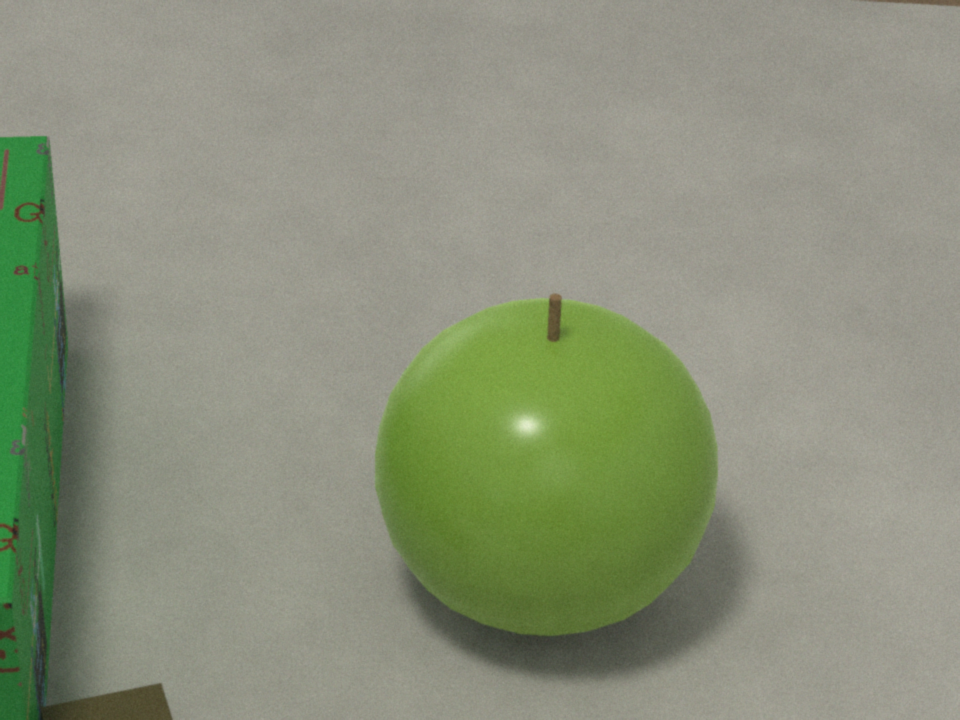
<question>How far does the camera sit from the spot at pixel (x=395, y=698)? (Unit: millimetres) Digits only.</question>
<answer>498</answer>
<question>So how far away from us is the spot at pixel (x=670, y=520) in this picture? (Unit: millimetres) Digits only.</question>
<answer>484</answer>
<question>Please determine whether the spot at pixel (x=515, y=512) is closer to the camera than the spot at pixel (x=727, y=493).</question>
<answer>Yes.</answer>
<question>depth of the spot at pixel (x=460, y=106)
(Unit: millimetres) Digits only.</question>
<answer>692</answer>
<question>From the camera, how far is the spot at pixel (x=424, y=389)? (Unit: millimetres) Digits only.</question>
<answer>489</answer>
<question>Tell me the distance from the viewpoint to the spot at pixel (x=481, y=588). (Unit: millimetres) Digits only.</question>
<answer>485</answer>
